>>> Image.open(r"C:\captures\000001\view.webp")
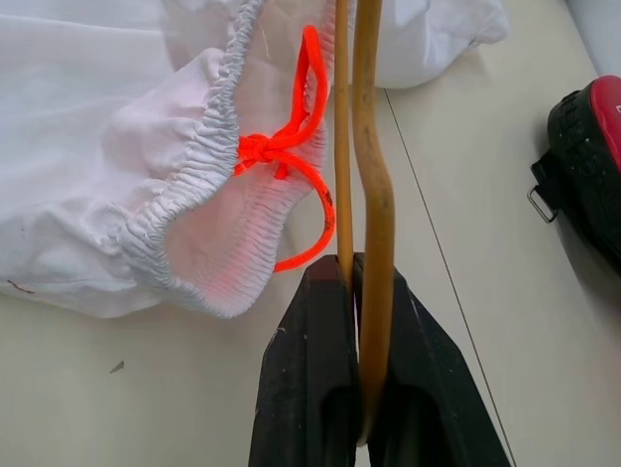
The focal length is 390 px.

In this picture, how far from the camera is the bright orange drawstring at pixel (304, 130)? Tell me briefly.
Around 125mm.

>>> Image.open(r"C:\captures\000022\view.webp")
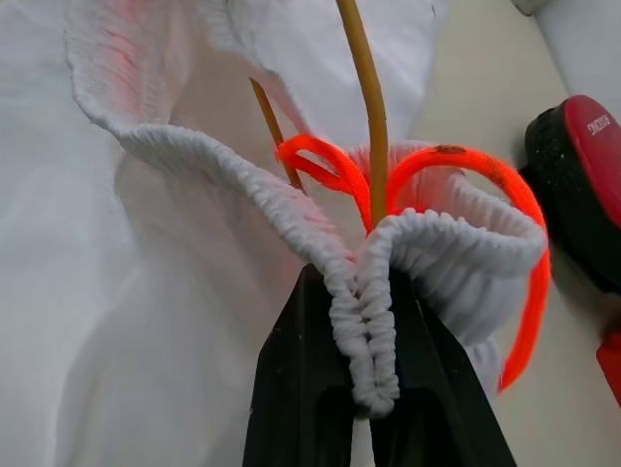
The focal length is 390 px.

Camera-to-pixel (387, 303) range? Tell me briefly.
Around 62mm.

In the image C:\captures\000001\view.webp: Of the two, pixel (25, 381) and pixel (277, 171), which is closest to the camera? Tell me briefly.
Pixel (277, 171) is nearer.

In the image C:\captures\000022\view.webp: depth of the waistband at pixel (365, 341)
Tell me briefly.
60mm or so.

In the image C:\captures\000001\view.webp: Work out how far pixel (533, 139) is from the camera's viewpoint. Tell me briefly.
Pixel (533, 139) sits about 402mm away.

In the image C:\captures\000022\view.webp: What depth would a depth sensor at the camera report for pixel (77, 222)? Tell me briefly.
Pixel (77, 222) sits about 180mm away.

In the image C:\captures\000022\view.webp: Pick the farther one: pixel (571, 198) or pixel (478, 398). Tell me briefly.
Looks like pixel (571, 198).

